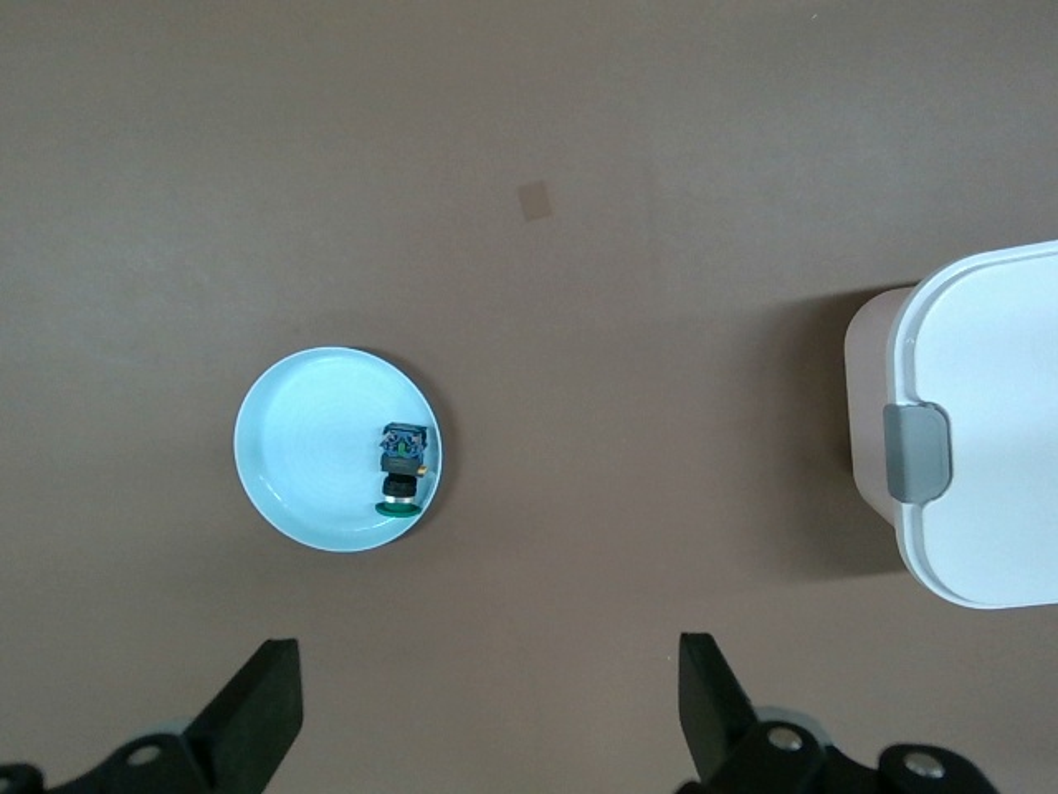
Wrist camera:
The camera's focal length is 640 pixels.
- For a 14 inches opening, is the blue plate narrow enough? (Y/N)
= Y.
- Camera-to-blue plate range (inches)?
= 22.5
